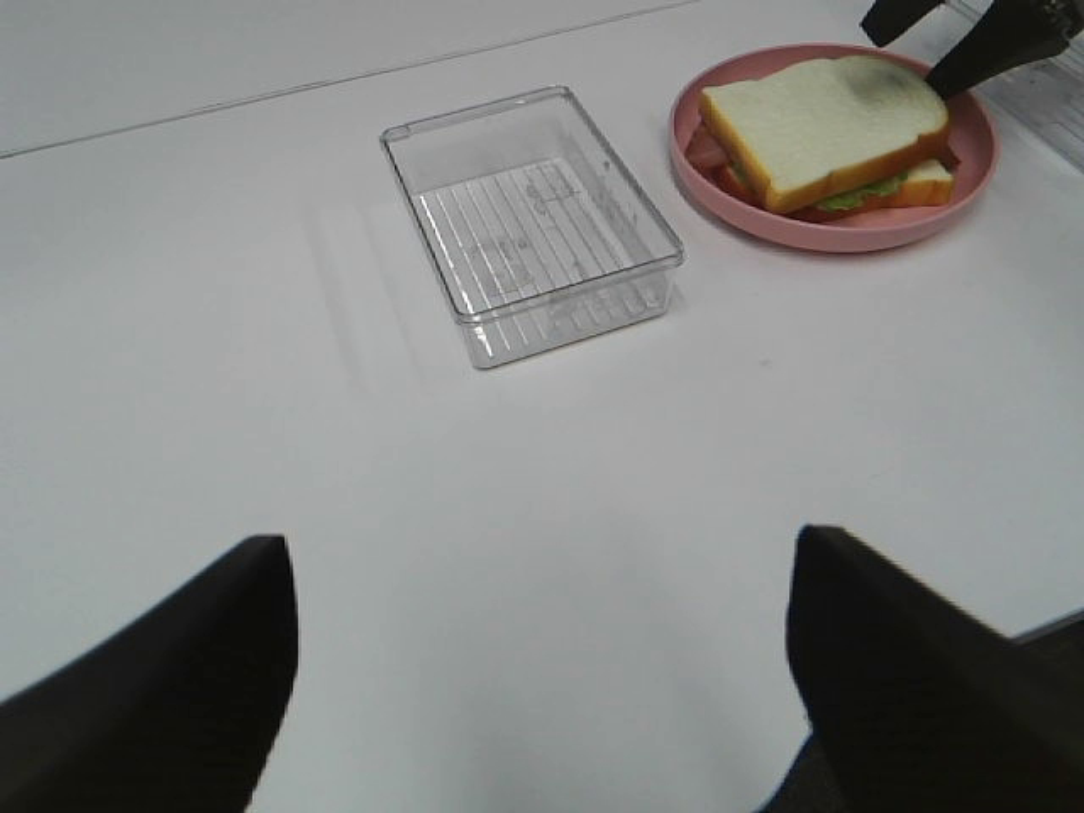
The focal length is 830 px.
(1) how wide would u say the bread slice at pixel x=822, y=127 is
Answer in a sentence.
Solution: The true width of the bread slice at pixel x=822, y=127 is 13.8 centimetres.
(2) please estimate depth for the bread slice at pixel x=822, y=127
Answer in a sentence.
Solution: From the lens, the bread slice at pixel x=822, y=127 is about 52.5 centimetres away.
